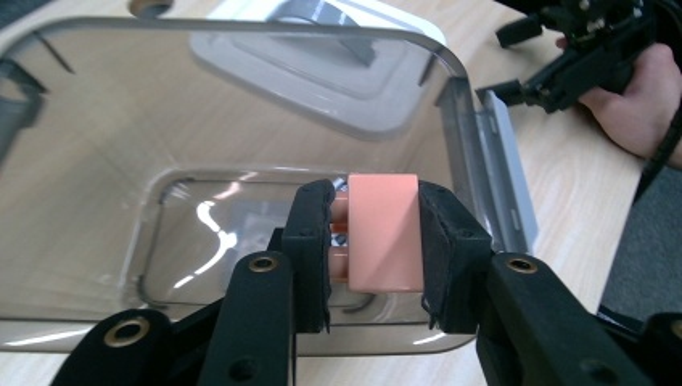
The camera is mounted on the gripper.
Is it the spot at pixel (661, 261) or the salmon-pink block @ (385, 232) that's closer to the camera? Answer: salmon-pink block @ (385, 232)
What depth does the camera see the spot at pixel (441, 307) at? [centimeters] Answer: 8.2
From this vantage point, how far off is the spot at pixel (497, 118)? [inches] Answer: 7.0
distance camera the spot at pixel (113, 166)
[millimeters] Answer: 247
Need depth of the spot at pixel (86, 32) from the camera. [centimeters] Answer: 18.6
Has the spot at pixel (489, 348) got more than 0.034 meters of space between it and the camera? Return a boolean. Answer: true
